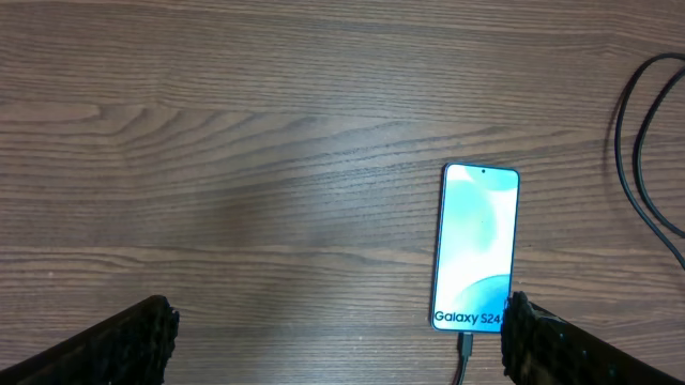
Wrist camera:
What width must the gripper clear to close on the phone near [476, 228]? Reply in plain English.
About 76 millimetres.
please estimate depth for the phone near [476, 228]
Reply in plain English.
Depth: 330 millimetres.
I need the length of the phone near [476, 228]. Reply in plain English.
157 millimetres or so.
